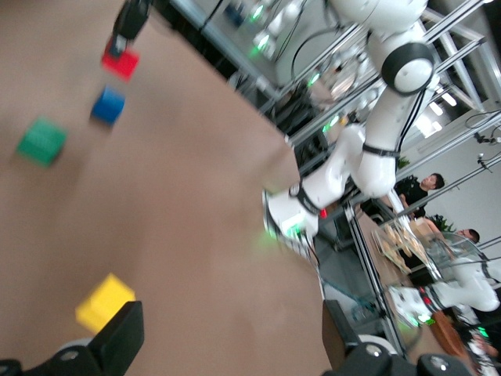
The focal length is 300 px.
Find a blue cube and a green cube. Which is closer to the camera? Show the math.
Blue cube: pixel (108, 107), depth ≈ 67.0 cm
Green cube: pixel (42, 142), depth ≈ 49.5 cm
Depths: 49.5 < 67.0
Closer to the camera: green cube
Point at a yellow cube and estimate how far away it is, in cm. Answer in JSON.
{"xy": [112, 294], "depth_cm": 43.4}
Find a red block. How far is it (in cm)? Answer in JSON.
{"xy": [122, 66], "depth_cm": 63.5}
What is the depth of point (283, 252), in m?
0.965
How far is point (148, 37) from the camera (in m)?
1.136
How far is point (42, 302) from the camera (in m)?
0.411
